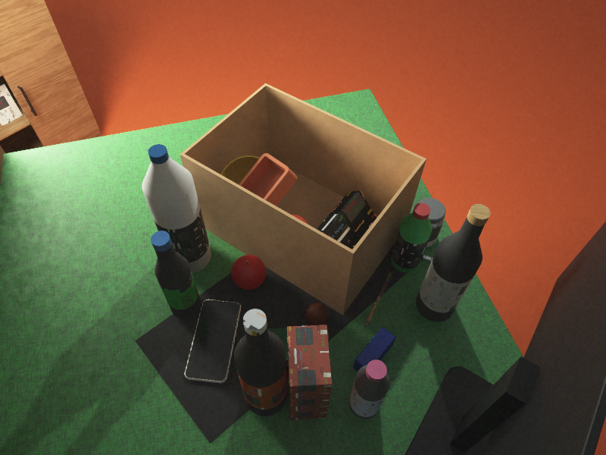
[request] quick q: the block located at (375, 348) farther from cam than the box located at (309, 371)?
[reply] yes
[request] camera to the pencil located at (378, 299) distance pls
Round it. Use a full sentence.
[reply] The pencil located at (378, 299) is at a depth of 98 cm.
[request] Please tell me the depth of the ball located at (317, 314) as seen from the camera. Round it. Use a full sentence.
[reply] In this image, the depth of the ball located at (317, 314) is roughly 92 cm.
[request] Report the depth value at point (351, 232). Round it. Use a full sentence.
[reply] The estimated depth of point (351, 232) from the camera is 102 cm.
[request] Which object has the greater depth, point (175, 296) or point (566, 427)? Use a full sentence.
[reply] Of point (175, 296) and point (566, 427), the more remote from the camera is point (175, 296).
